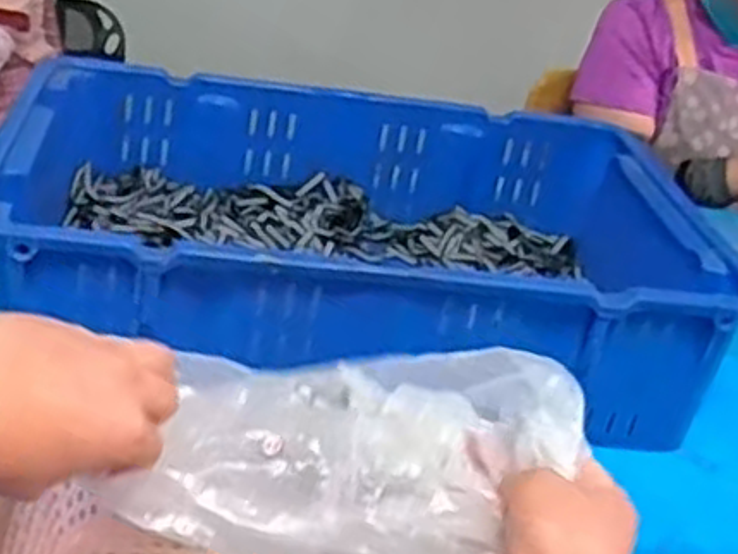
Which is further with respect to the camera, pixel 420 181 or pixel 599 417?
pixel 420 181

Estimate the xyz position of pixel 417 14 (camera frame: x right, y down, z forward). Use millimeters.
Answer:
(116, -639, 2586)

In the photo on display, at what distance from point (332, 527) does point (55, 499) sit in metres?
0.257

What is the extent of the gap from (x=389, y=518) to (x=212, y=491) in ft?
0.316

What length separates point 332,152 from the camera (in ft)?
3.992

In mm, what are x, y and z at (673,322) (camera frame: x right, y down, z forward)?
(248, 37, 883)

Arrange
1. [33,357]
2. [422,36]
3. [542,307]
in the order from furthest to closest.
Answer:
[422,36] → [542,307] → [33,357]

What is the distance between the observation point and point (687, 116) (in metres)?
1.574

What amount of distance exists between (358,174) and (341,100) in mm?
89

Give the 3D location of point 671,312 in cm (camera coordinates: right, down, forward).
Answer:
(24.5, 2.8, 87.8)

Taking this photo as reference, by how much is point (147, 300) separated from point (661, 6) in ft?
3.509

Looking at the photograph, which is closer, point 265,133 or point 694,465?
point 694,465

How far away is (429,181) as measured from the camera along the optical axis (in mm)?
1233

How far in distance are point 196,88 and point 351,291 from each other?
417mm

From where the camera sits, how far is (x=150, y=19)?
8.268 feet

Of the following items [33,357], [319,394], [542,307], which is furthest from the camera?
[542,307]

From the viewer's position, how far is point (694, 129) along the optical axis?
5.174 ft

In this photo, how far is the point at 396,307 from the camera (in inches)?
33.83

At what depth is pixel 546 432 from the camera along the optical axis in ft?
1.962

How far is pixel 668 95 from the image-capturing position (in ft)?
5.174

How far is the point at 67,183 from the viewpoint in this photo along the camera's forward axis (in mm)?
1147

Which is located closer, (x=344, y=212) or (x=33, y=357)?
(x=33, y=357)

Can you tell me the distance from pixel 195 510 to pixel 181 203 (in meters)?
0.661
